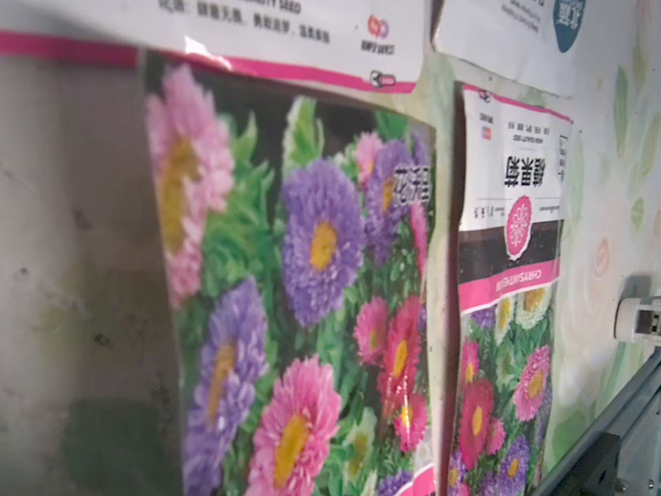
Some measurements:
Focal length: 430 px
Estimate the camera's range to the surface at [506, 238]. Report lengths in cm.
The camera is separated from the surface at [506, 238] by 18.8 centimeters.

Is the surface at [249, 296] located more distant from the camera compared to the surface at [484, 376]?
no

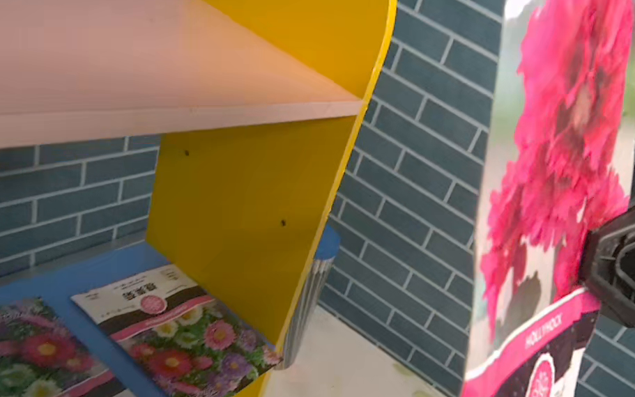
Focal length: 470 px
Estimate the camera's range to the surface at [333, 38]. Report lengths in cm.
The camera is separated from the surface at [333, 38] by 40.1 centimeters.

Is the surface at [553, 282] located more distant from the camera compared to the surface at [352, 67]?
no

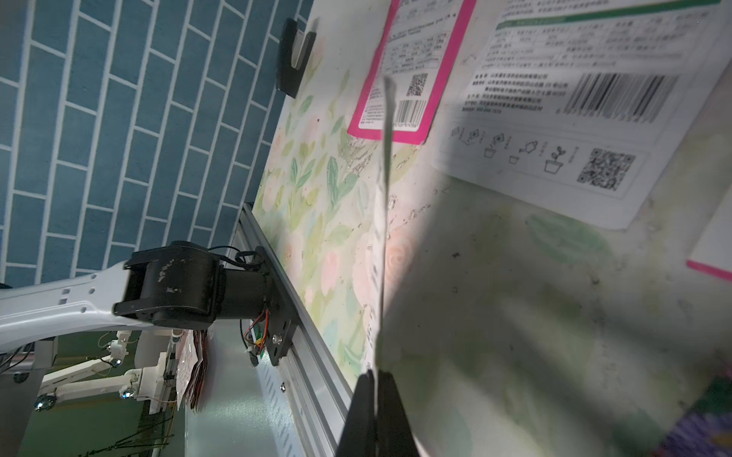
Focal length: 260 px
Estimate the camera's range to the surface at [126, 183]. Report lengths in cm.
The camera is separated from the surface at [126, 183] by 47.9 centimeters.

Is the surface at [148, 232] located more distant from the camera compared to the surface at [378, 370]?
yes

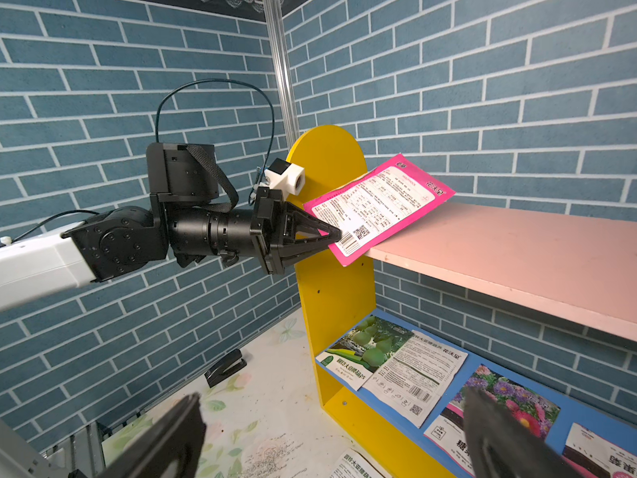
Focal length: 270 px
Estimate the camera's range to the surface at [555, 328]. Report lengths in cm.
The camera is separated from the surface at [555, 328] by 53.2 centimeters.

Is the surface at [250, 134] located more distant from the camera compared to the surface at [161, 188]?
yes

